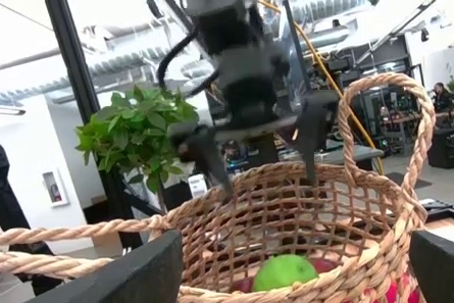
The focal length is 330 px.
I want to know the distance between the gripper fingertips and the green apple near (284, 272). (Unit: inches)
11.2 in
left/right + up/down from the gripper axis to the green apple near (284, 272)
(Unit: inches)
0.1 in to the right and 6.8 in down
